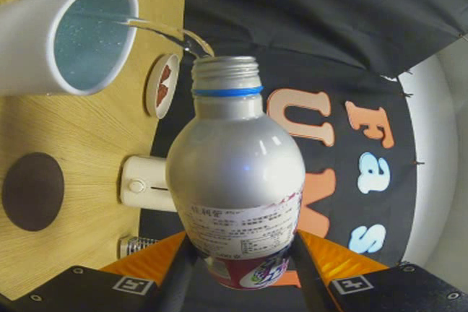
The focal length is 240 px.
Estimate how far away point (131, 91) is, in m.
0.426
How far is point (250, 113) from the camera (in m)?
0.096
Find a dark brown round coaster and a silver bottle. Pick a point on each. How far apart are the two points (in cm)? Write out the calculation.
Dark brown round coaster: at (37, 188), depth ≈ 16.8 cm
Silver bottle: at (235, 165), depth ≈ 8.8 cm
Gap across the image ≈ 20.2 cm
Depth gap = 16.8 − 8.8 = 8.0 cm
Distance = √(gap across the image² + depth gap²) = √(20.2² + 8.0²) = 21.7 cm
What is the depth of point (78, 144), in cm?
26.1
